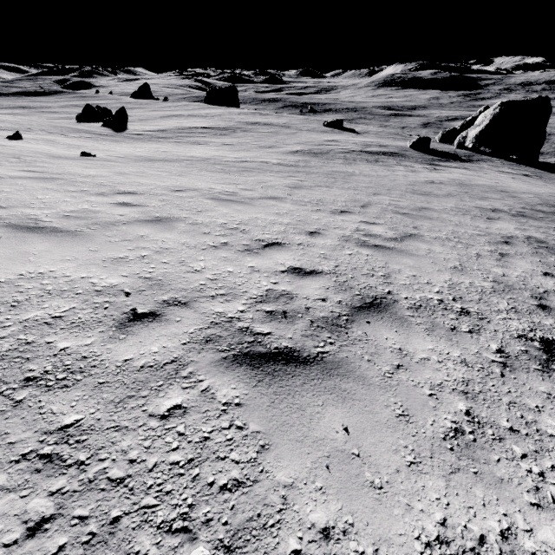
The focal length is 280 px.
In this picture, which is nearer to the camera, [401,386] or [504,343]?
[401,386]

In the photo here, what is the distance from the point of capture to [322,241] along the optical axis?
566 cm

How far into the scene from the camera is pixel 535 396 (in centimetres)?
270

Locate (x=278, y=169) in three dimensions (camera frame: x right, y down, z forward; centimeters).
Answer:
(7, -577, 1483)

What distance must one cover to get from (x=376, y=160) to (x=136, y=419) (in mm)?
23079

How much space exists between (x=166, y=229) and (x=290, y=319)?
307 cm

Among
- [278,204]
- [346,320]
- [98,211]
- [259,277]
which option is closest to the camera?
[346,320]

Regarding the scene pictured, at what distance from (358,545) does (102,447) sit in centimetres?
152

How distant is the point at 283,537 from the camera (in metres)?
1.43

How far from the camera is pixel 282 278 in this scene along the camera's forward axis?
13.1 feet

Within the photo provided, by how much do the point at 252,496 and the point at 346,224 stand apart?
21.1 feet

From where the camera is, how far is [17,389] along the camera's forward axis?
1.84 m

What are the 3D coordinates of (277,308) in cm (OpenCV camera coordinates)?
(-1, 37, 332)

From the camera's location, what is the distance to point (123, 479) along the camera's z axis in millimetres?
1522

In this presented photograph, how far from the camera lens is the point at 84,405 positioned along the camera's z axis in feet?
6.02

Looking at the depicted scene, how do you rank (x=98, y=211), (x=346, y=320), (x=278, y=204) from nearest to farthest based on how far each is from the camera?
(x=346, y=320)
(x=98, y=211)
(x=278, y=204)

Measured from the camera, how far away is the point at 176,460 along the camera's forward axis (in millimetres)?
1648

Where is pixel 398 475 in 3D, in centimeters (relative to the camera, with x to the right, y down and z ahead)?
(79, 129, 181)

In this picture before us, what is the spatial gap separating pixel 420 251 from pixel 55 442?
21.3ft

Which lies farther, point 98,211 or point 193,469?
point 98,211

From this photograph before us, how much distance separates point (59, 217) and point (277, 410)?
4.91 m

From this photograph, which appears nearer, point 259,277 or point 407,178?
point 259,277

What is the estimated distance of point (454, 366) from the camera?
2.89 metres
